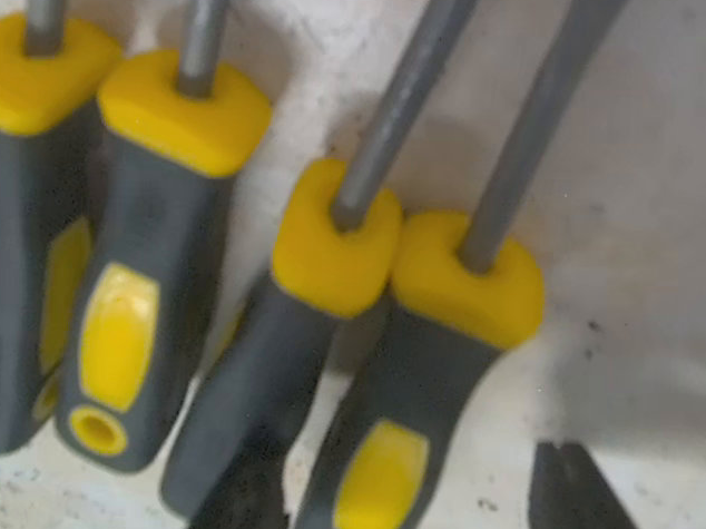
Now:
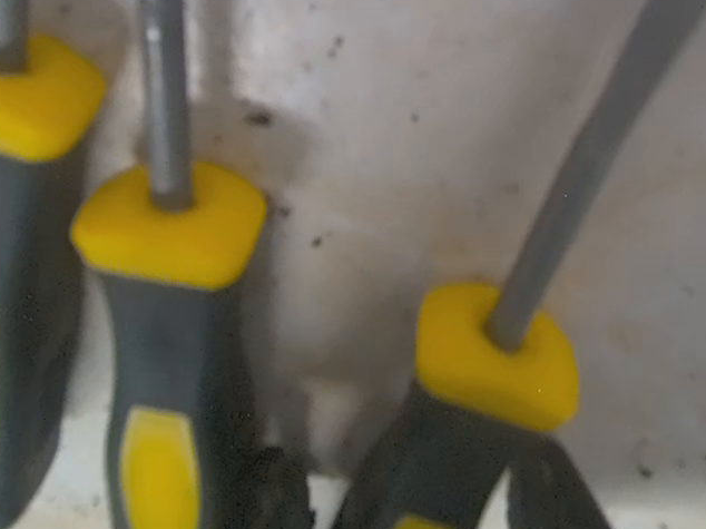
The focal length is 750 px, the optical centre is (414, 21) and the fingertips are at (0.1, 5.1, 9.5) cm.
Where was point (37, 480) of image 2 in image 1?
[169, 430]
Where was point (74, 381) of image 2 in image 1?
[208, 349]
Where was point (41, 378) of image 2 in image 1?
[192, 348]
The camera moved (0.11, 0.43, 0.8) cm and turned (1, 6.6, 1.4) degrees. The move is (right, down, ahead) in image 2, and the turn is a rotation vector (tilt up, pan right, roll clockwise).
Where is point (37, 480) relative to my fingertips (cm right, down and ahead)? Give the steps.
Match in image 1: (169, 430)
Lens distortion: small
With the camera's turn undone = (169, 430) rotated by (-1, -6.6, -1.4) degrees = (77, 474)
Disparity in x = 77 − 37 = 40 px
Pixels from centre = 77 − 414 = -337 px
Depth = (focal length × move right − pixels from centre × move ahead) / disparity = (750 × 0.11 − (-337) × 0.8) / 40 = (82.5 − (-269.6)) / 40 = 352.1 / 40 = 8.8 cm
Right of the camera ≈ -4.4 cm
Down from the camera ≈ 5.0 cm
From the fingertips = (right, down, depth) − fingertips = (-4.4, 5.0, 8.8) − (0.1, 5.1, 9.5) = (-4.5, -0.1, -0.7) cm
Between the fingers? maybe
